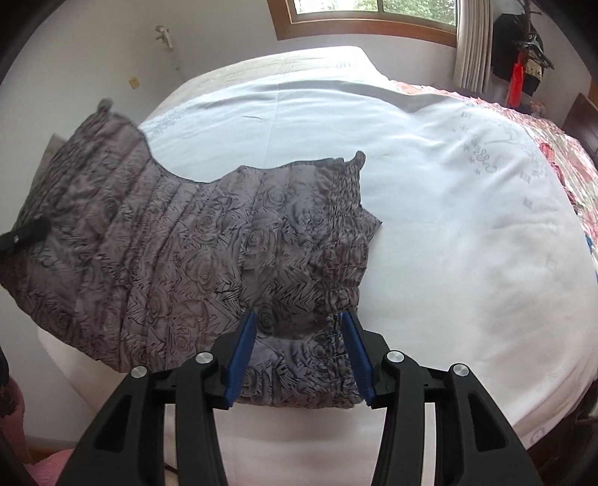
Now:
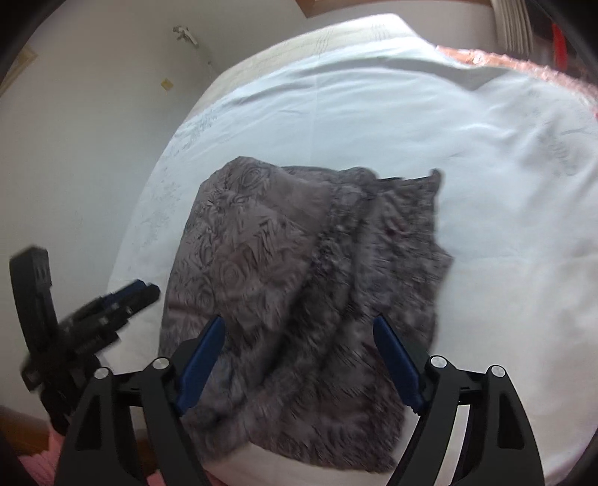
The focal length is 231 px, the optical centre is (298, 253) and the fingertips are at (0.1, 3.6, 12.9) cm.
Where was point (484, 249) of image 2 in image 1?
[411, 217]
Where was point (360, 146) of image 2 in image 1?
[309, 145]
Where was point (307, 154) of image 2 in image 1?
[263, 150]
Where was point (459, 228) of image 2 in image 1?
[388, 202]
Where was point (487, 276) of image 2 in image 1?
[414, 235]
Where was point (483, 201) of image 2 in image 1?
[409, 186]
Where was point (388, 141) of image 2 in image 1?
[333, 143]
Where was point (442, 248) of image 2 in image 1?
[371, 212]
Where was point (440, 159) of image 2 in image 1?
[374, 157]
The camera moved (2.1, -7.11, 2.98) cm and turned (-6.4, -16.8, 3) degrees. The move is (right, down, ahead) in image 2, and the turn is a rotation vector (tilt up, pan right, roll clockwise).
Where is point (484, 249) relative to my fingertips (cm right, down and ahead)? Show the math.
Same point in image 1: (411, 217)
Lens distortion: too large to triangulate
Estimated depth ≈ 16.1 cm
Right of the camera ≈ 17.1 cm
Down from the camera ≈ -0.3 cm
Offset = (right, down, depth) - fingertips = (17.1, -0.3, 16.1) - (0.1, 3.6, 12.9) = (17.0, -3.9, 3.2) cm
Between the fingers? no
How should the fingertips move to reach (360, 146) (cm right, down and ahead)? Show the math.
Same point in image 1: (309, 145)
Lens distortion: noticeable, but triangulation still works here
Corrected for the turn = (309, 145) rotated by (6.4, 16.8, -3) degrees = (376, 102)
Shift in y = 102 - 146 = -44 px
Pixels from centre = 102 - 253 = -151 px
Depth = (focal length · move down - pixels from centre · move ahead) / shift = (231 · (-7.11) - (-151) · 2.98) / (-44) = (-1642.41 - (-449.98)) / (-44) = -1192.43 / (-44) = 27.1 cm
Right of the camera ≈ 8.1 cm
Down from the camera ≈ -14.1 cm
Offset = (right, down, depth) - fingertips = (8.1, -14.1, 27.1) - (0.1, 3.6, 12.9) = (8.0, -17.7, 14.2) cm
Between the fingers? no
